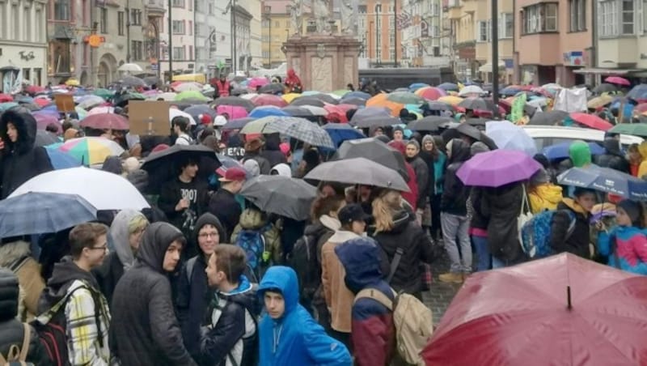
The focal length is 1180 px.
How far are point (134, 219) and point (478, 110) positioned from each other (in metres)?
15.0

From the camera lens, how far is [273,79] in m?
49.9

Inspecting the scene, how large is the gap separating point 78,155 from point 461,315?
30.2 feet

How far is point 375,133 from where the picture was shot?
17281mm

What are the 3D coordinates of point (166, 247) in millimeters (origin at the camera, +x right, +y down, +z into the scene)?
(-936, 383, 7020)

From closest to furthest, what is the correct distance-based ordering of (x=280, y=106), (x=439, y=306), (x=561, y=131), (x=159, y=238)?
(x=159, y=238) → (x=439, y=306) → (x=561, y=131) → (x=280, y=106)

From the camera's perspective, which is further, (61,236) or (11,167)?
(11,167)

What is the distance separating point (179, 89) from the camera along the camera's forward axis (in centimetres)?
3400

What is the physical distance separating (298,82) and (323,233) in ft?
87.0

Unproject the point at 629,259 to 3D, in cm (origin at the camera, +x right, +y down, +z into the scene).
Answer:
(231, 58, 891)

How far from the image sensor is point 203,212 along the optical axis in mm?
10930

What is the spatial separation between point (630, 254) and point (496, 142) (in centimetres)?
683

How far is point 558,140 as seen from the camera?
17078 mm

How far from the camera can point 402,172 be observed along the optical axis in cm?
1284

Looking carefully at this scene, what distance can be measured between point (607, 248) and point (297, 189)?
112 inches

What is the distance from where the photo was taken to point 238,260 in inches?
285

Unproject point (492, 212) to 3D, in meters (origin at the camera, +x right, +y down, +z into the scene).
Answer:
(1.68, 0.29, 11.69)

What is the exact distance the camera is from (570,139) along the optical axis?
55.7 feet

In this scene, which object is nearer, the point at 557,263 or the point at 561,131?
the point at 557,263

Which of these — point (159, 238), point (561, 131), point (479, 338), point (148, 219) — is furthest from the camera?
point (561, 131)

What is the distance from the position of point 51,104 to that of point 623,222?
17700 millimetres

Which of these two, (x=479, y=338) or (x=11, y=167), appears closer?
(x=479, y=338)

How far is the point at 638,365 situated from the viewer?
4680mm
